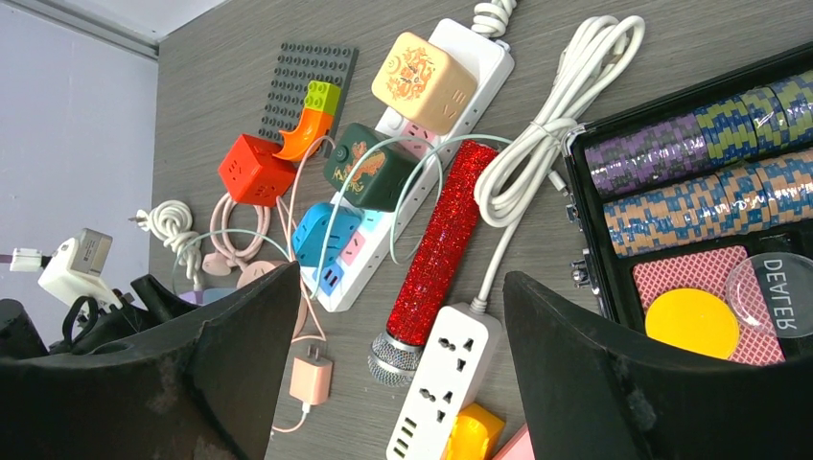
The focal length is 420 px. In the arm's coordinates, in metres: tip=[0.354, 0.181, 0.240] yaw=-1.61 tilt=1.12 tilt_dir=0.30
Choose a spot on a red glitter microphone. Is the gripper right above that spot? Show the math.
Red glitter microphone: at (436, 249)
Where the gripper would land: (561, 284)
Offset right in the image ~ -0.093 m
Offset up in the image ~ 0.029 m
Image right, in the arm's axes = (cos(yaw), sin(yaw)) = (cos(-1.61), sin(-1.61)) = (-0.039, -0.999)
Image up, in the arm's axes = (-sin(yaw), cos(yaw)) = (0.999, -0.039)
Move = offset right * image right + offset up * image up = -0.093 * (-0.039, -0.999) + 0.029 * (0.999, -0.039) = (0.033, 0.092) m
Goal = tip + move = (0.354, 0.181) + (0.033, 0.092) = (0.387, 0.273) m
Distance to move = sqrt(0.033**2 + 0.092**2) = 0.098 m
Lined up (within 0.02 m)? 0.098 >= 0.02, so no
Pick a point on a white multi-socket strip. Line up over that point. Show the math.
White multi-socket strip: at (447, 383)
Where the gripper would land: (561, 284)
Offset right in the image ~ -0.091 m
Offset up in the image ~ -0.084 m
Image right, in the arm's axes = (cos(yaw), sin(yaw)) = (cos(-1.61), sin(-1.61)) = (-0.039, -0.999)
Image up, in the arm's axes = (-sin(yaw), cos(yaw)) = (0.999, -0.039)
Move = offset right * image right + offset up * image up = -0.091 * (-0.039, -0.999) + (-0.084) * (0.999, -0.039) = (-0.080, 0.094) m
Goal = tip + move = (0.354, 0.181) + (-0.080, 0.094) = (0.274, 0.275) m
Distance to move = sqrt((-0.080)**2 + 0.094**2) = 0.123 m
Lined up already (within 0.02 m)? 0.123 >= 0.02, so no
